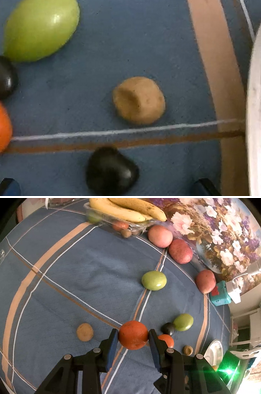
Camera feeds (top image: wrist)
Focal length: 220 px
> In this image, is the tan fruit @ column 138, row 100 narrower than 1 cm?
Nope
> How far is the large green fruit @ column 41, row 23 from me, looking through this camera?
Depth: 11 cm.
